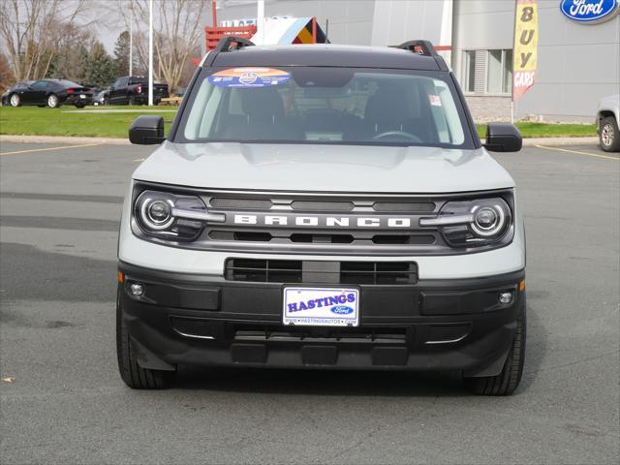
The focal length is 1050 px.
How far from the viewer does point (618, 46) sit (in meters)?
34.0

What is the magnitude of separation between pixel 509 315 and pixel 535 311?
8.70 ft

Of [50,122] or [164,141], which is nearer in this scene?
[164,141]

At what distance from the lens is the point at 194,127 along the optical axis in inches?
234

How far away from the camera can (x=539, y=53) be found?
120 feet

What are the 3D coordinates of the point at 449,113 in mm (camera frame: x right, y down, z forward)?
(816, -692, 6102)

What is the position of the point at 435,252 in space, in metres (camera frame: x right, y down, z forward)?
(0.56, 0.09, 4.69)

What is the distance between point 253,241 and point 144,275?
1.72 feet

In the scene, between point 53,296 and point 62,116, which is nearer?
point 53,296

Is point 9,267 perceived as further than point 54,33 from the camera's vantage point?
No

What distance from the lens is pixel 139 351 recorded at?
4973 mm

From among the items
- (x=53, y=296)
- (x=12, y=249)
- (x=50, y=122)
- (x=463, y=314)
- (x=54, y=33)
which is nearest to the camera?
(x=463, y=314)

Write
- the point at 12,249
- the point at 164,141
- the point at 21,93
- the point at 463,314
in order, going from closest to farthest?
the point at 463,314
the point at 164,141
the point at 12,249
the point at 21,93

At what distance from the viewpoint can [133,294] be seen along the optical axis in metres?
4.83

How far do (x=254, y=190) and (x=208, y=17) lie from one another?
5377 centimetres

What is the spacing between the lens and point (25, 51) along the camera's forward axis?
255 ft

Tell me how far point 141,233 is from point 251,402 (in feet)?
3.31

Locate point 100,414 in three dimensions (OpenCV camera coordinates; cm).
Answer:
(-99, 86, 493)

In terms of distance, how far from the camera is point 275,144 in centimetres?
559

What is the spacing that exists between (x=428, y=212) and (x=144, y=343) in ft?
4.77

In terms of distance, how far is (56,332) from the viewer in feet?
21.6

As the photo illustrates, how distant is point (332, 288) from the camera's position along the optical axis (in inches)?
181

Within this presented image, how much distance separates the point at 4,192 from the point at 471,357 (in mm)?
11017
